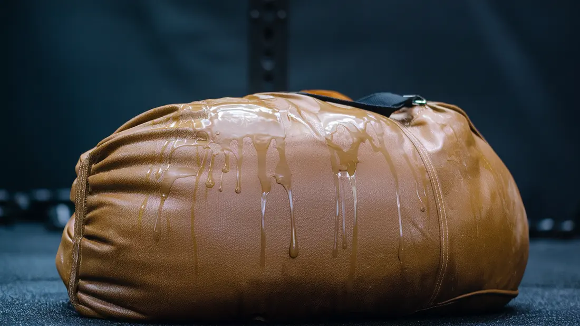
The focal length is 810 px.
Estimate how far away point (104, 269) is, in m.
0.958
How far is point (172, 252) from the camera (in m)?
0.932
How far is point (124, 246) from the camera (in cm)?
94.3
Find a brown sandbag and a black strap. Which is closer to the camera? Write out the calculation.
Brown sandbag: pixel (293, 214), depth ≈ 94.1 cm
Black strap: pixel (376, 102), depth ≈ 109.1 cm
Compare the depths: 94.1 < 109.1
Answer: brown sandbag
